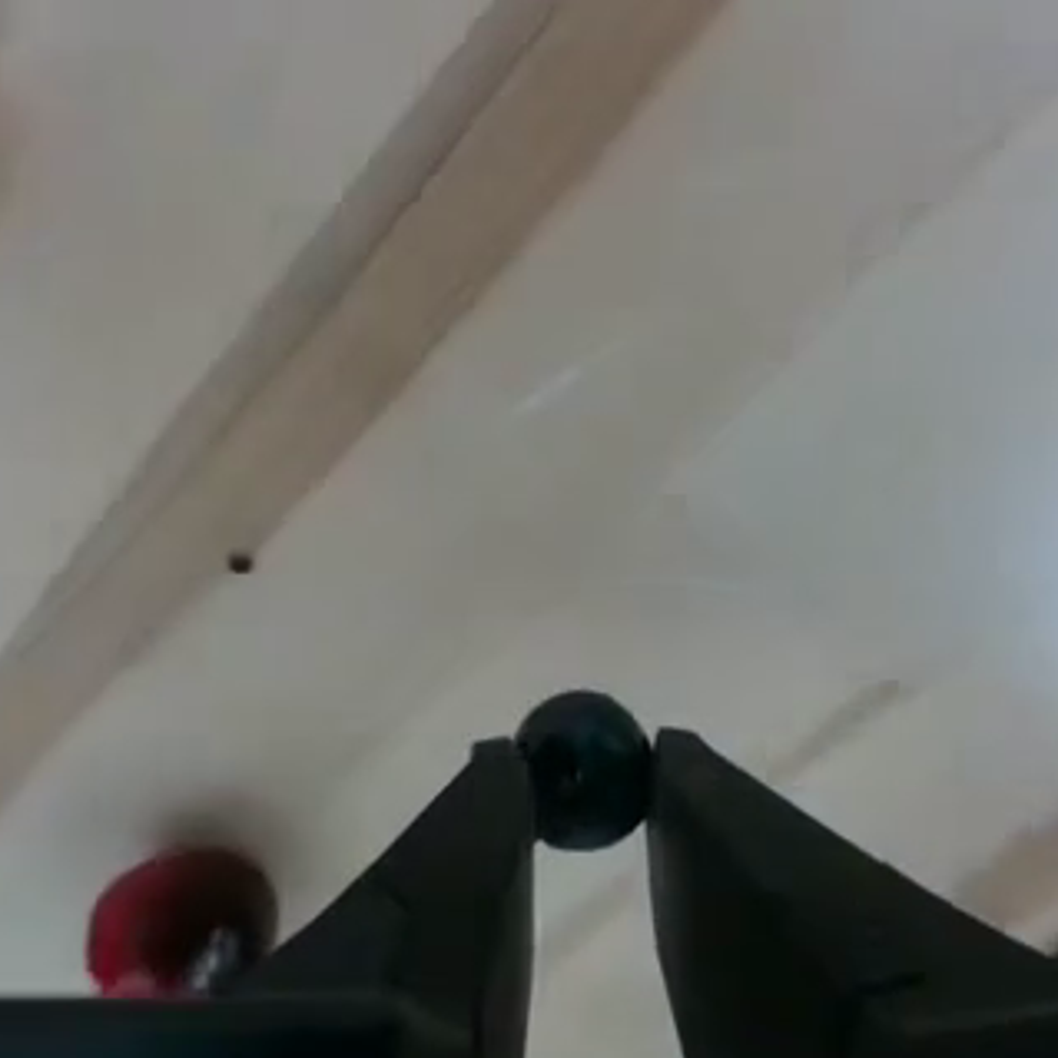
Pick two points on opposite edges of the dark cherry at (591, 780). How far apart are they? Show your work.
Real size ≈ 1.5 cm
Opposite edges: (572, 690), (605, 846)
Size in the image = √((605 − 572)² + (846 − 690)²) = 159 px
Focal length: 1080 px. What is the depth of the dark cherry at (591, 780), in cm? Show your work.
Distance = focal length × real size / size in the image = 1080 × 1.5 / 159 = 10.2 cm
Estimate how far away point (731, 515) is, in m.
0.115
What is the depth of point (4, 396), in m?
0.107
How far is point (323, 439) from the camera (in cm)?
11.0
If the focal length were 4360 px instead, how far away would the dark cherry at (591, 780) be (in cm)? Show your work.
Distance = focal length × real size / size in the image = 4360 × 1.5 / 159 = 41.1 cm
